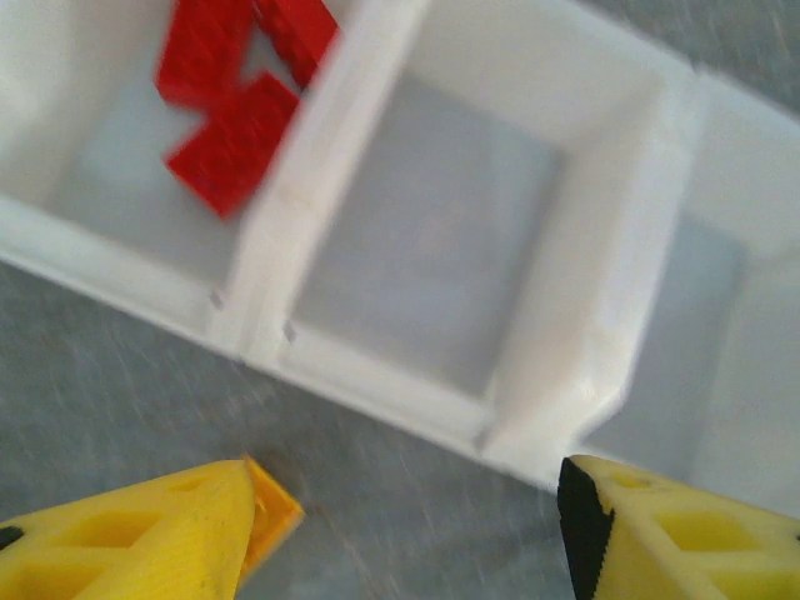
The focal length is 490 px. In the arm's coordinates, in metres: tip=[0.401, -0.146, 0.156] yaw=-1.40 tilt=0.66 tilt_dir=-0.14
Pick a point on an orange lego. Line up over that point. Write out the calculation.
Orange lego: at (271, 510)
Where the gripper would land: (334, 427)
Gap right in the picture ≈ -0.028 m
Gap up in the picture ≈ -0.031 m
Picture right, in the arm's axes = (cos(yaw), sin(yaw)) = (cos(-1.40), sin(-1.40)) = (0.170, -0.985)
Picture up, in the arm's axes = (-sin(yaw), cos(yaw)) = (0.985, 0.170)
Move = gap right * picture right + gap up * picture up = -0.028 * (0.170, -0.985) + (-0.031) * (0.985, 0.170) = (-0.035, 0.022) m
Goal = tip + move = (0.401, -0.146) + (-0.035, 0.022) = (0.366, -0.124) m
Length of the move = sqrt((-0.035)^2 + 0.022^2) = 0.041 m
Lined up to begin with (within 0.02 m)? 0.041 >= 0.02, so no
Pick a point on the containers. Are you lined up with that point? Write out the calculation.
Containers: at (375, 375)
Where the gripper would land: (334, 427)
Gap right in the picture ≈ 0.012 m
Gap up in the picture ≈ 0.022 m
Picture right, in the arm's axes = (cos(yaw), sin(yaw)) = (cos(-1.40), sin(-1.40)) = (0.170, -0.985)
Picture up, in the arm's axes = (-sin(yaw), cos(yaw)) = (0.985, 0.170)
Move = gap right * picture right + gap up * picture up = 0.012 * (0.170, -0.985) + 0.022 * (0.985, 0.170) = (0.024, -0.008) m
Goal = tip + move = (0.401, -0.146) + (0.024, -0.008) = (0.425, -0.154) m
Length of the move = sqrt(0.024^2 + (-0.008)^2) = 0.025 m
Lined up (within 0.02 m)? 0.025 >= 0.02, so no
